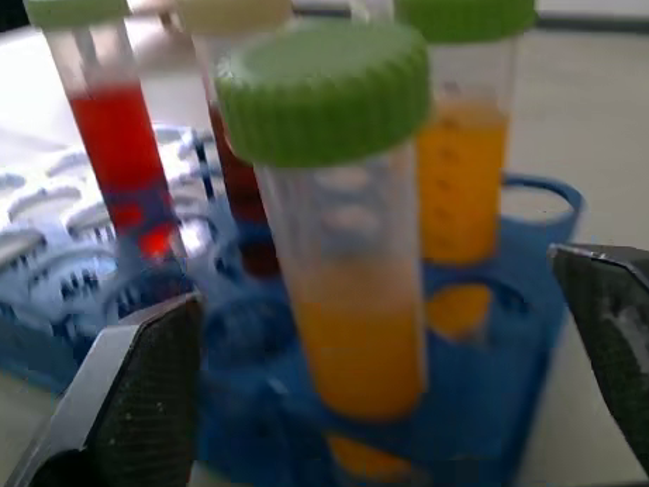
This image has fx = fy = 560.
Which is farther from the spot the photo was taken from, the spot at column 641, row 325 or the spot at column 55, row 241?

the spot at column 55, row 241

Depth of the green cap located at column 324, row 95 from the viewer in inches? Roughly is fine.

roughly 3 inches

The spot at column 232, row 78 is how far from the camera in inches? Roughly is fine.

roughly 3 inches

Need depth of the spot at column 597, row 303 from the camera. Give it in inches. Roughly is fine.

roughly 3 inches

